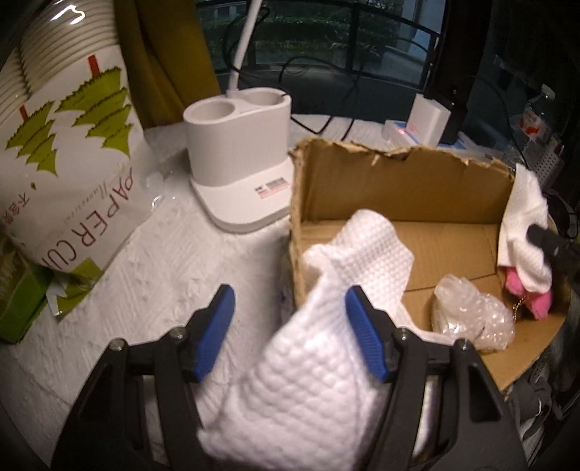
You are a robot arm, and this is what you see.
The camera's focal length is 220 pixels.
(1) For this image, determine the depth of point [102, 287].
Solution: 12.3 centimeters
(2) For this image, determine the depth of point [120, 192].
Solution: 11.8 centimeters
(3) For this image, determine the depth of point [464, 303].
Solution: 9.1 centimeters
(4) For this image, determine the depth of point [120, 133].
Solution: 10.1 centimeters
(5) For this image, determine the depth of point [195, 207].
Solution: 17.3 centimeters
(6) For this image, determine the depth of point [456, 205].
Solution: 14.7 centimeters
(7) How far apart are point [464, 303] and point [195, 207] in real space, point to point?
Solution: 20.3 centimeters
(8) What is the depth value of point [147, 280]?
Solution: 13.2 centimeters
